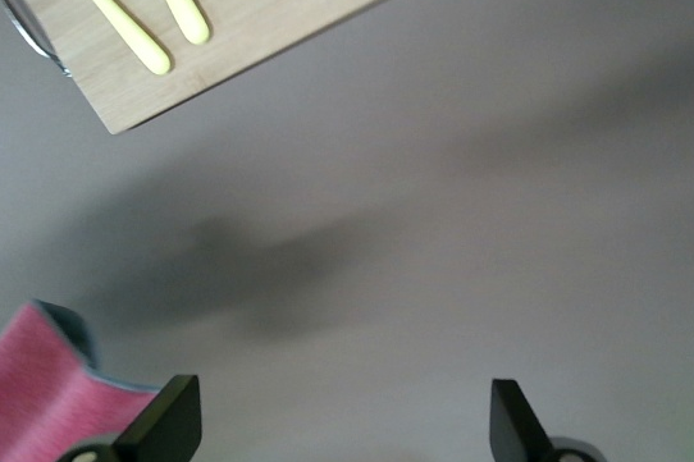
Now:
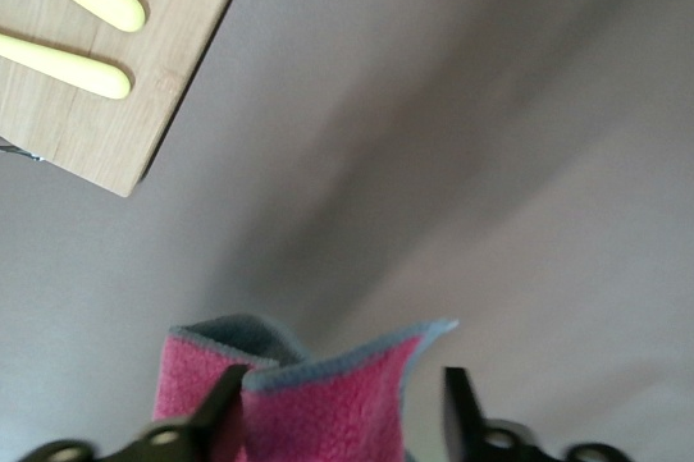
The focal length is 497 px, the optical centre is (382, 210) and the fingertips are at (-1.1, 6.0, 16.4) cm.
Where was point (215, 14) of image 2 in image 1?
[250, 63]
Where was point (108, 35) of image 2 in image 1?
[175, 34]
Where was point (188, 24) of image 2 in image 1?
[230, 59]
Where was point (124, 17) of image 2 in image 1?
[193, 32]
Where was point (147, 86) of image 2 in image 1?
[179, 77]
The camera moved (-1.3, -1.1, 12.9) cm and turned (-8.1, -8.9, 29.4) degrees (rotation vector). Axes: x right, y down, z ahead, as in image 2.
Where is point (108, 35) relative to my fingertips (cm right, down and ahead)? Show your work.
Same point in image 1: (175, 34)
Lens distortion: small
Without the rotation = (175, 34) rotated by (8.1, 8.9, -29.4) degrees = (176, 74)
Disparity in x = 176 − 108 = 68 px
Pixels from centre = 176 − 382 = -206 px
Depth = (focal length × move right − pixels from centre × move ahead) / disparity = (497 × (-1.3) − (-206) × 12.9) / 68 = (-646.1 − (-2657.4)) / 68 = 2011.3 / 68 = 29.6 cm
Right of the camera ≈ -16.5 cm
Down from the camera ≈ -10.6 cm
Offset = (right, down, depth) − fingertips = (-16.5, -10.6, 29.6) − (-1.1, 6.0, 16.4) = (-15.4, -16.6, 13.2) cm
If I closed now, would that point be between the fingertips? no
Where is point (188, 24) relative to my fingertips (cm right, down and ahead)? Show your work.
Same point in image 1: (230, 59)
Lens distortion: small
Without the rotation = (230, 59) rotated by (8.1, 8.9, -29.4) degrees = (233, 67)
Disparity in x = 233 − 188 = 45 px
Pixels from centre = 233 − 382 = -149 px
Depth = (focal length × move right − pixels from centre × move ahead) / disparity = (497 × (-1.3) − (-149) × 12.9) / 45 = (-646.1 − (-1922.1)) / 45 = 1276 / 45 = 28.4 cm
Right of the camera = (x − centre x) × depth / focal length = (188 − 382) × 28.4 / 497 = -11.1 cm
Down from the camera = (y − centre y) × depth / focal length = (24 − 210) × 28.4 / 497 = -10.6 cm
Offset = (right, down, depth) − fingertips = (-11.1, -10.6, 28.4) − (-1.1, 6.0, 16.4) = (-10.0, -16.6, 12.0) cm
If I closed now, would that point be between the fingertips? no
